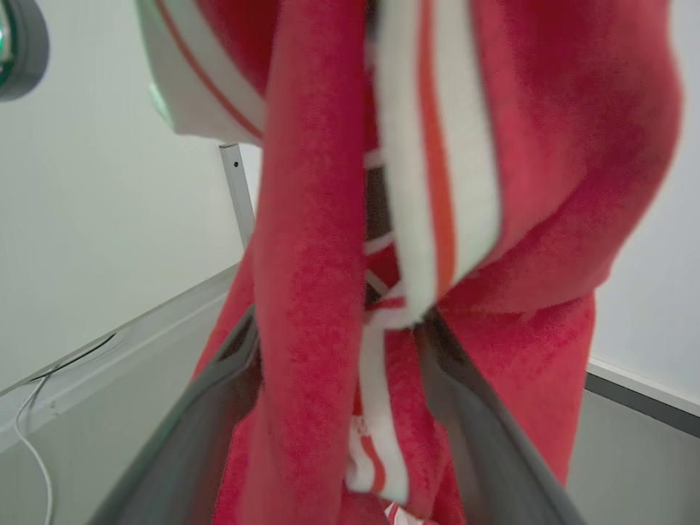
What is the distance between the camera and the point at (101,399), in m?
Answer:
0.617
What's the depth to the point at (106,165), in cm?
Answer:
62.1
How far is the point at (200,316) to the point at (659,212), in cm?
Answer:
88.3
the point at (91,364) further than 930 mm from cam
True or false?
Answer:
false
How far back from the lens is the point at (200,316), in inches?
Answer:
33.1
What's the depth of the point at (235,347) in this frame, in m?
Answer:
0.087
